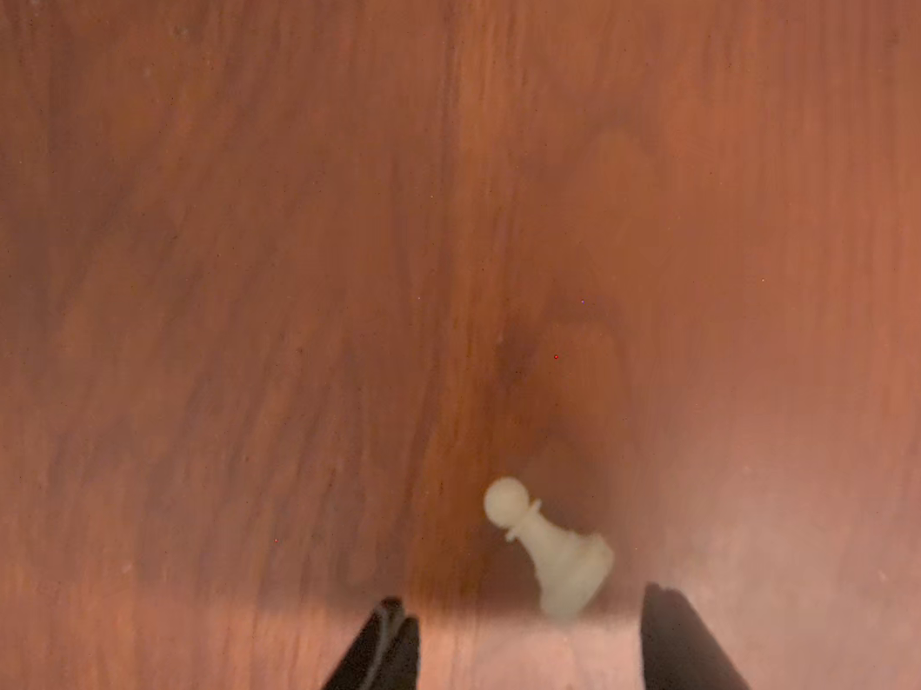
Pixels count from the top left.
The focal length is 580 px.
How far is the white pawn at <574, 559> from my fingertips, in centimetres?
2.4 cm.
